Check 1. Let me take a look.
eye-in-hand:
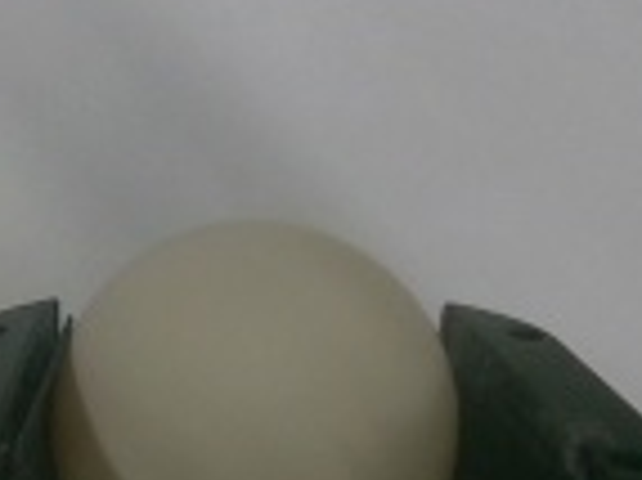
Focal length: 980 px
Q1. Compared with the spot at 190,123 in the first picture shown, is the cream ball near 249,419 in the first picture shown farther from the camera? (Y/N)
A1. N.

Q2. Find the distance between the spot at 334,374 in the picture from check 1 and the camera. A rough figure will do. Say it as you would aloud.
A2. Nine centimetres.

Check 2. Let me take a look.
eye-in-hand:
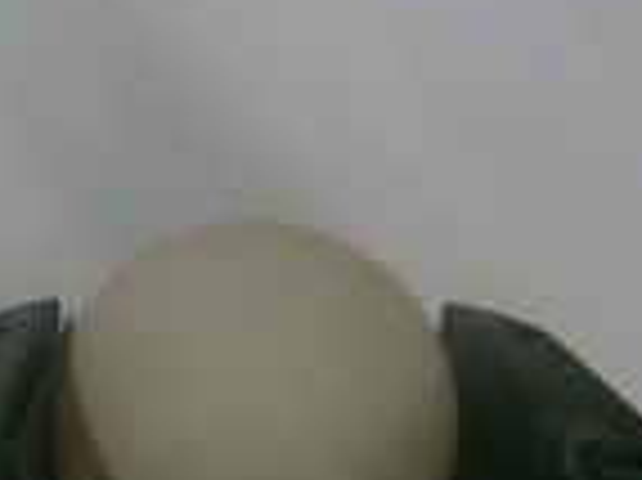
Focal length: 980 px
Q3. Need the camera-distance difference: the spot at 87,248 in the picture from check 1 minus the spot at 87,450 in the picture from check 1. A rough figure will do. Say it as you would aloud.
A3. Twelve centimetres.

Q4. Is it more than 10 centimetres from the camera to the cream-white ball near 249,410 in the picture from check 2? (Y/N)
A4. N.

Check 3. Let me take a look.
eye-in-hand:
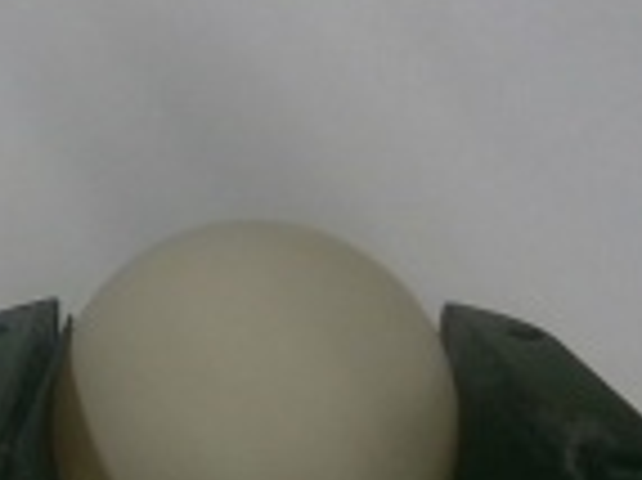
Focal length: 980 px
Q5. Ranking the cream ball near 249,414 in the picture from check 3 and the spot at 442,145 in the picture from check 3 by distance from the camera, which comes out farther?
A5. The spot at 442,145 in the picture from check 3.

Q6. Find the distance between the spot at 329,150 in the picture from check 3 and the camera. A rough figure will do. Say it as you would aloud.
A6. Twenty-seven centimetres.

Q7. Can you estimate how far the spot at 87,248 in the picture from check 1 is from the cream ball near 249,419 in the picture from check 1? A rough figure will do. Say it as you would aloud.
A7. Thirteen centimetres.

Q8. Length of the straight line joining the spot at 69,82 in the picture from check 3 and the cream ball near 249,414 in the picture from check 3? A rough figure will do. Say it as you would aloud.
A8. Nineteen centimetres.

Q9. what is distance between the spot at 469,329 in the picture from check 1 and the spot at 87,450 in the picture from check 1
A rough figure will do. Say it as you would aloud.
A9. Four centimetres.

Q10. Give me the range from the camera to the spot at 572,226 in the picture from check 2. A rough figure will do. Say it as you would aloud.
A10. Twenty-eight centimetres.

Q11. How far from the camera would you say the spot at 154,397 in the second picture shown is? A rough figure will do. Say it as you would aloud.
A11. Nine centimetres.

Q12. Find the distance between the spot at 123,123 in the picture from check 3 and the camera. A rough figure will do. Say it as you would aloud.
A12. Twenty-six centimetres.

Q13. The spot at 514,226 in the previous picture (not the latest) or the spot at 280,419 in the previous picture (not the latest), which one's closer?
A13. The spot at 280,419 in the previous picture (not the latest).

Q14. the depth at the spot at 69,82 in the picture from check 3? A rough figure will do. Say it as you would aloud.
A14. Twenty-six centimetres.

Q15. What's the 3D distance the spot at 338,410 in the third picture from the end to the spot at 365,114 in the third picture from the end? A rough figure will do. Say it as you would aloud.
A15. Sixteen centimetres.

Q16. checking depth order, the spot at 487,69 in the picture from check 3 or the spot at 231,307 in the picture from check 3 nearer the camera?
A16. The spot at 231,307 in the picture from check 3.

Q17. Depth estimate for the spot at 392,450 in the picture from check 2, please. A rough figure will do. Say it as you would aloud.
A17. Nine centimetres.

